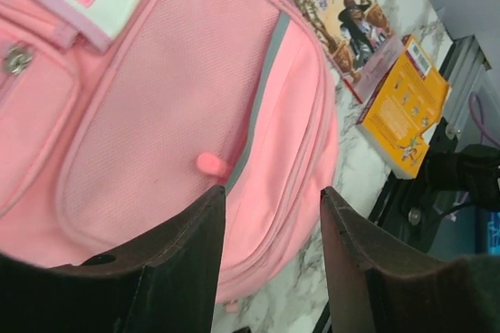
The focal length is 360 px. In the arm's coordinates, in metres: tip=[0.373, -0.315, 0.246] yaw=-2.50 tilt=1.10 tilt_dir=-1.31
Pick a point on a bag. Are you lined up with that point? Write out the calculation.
Bag: pixel (160, 79)
Where the gripper would land if lowered straight down: (180, 191)
Gap right in the image ≈ -0.017 m
Gap up in the image ≈ 0.075 m
Image right, in the arm's axes = (cos(yaw), sin(yaw)) = (cos(-2.50), sin(-2.50)) = (-0.801, -0.598)
Image up, in the arm's axes = (-sin(yaw), cos(yaw)) = (0.598, -0.801)
Move = gap right × image right + gap up × image up = -0.017 × (-0.801, -0.598) + 0.075 × (0.598, -0.801) = (0.058, -0.050) m
Target = tip + move = (0.373, -0.315) + (0.058, -0.050) = (0.431, -0.365) m
Distance to move = √(0.058² + (-0.050)²) = 0.077 m
Lined up (within 0.02 m)? 0.077 ≥ 0.02, so no
